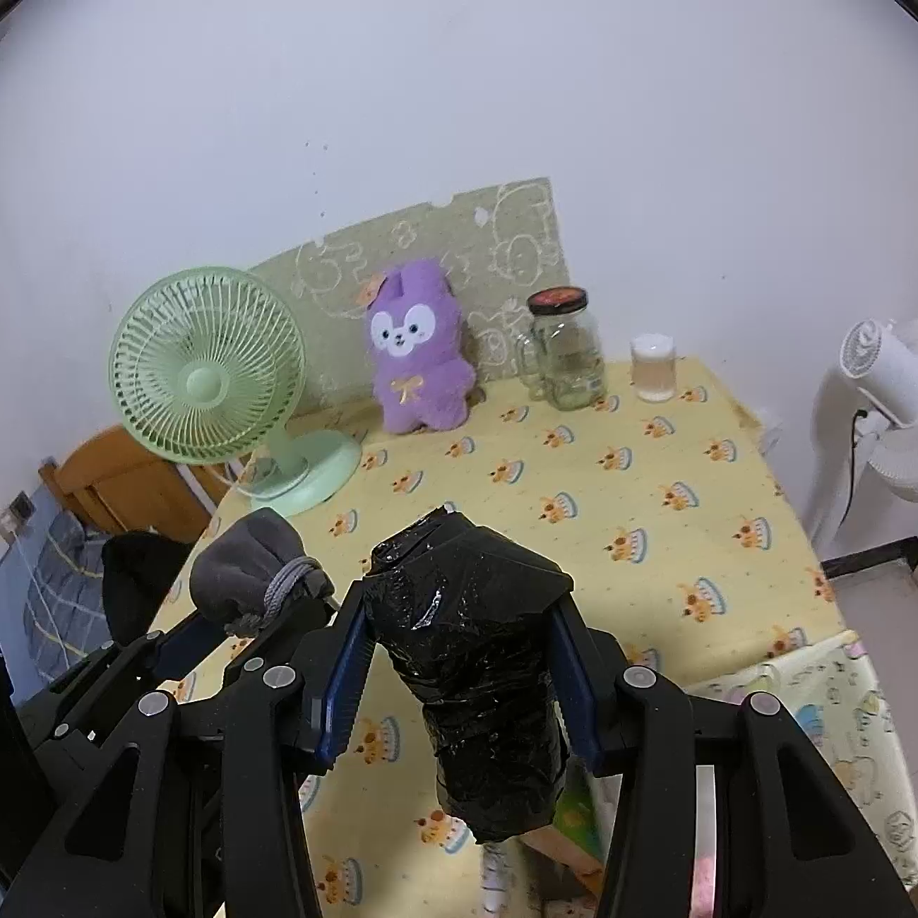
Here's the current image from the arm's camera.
Query: How wide must the gripper open to fit around the purple plush seen at (424, 380)?
Result: 11.0 cm
Query: i need the depth for the purple plush seen at (424, 380)
Result: 52.6 cm
